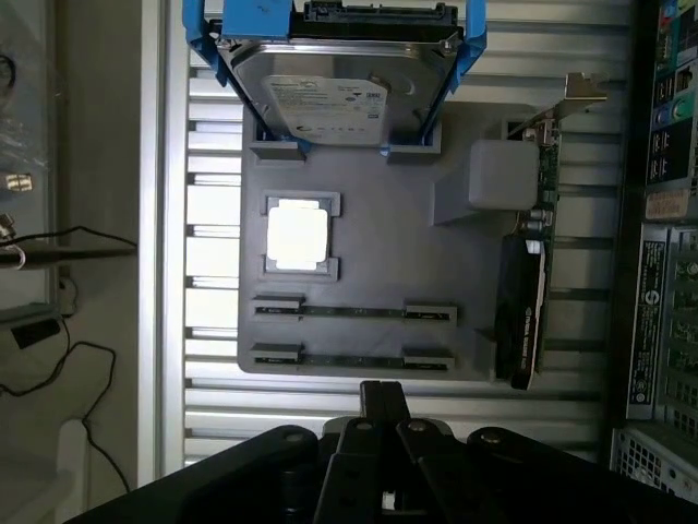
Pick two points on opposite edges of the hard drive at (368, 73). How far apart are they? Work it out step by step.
Real size ≈ 10.8 cm
Opposite edges: (215, 69), (460, 76)
Apparent size = √((460 − 215)² + (76 − 69)²) = 245 px
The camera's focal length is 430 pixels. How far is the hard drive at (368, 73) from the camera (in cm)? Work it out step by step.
Depth = focal length × real size / apparent size = 430 × 10.8 / 245 = 19.0 cm
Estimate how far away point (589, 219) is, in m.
0.32
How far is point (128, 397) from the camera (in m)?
1.19
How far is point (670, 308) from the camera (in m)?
0.30
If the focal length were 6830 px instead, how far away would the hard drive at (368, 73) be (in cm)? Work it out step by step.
Depth = focal length × real size / apparent size = 6830 × 10.8 / 245 = 301.1 cm
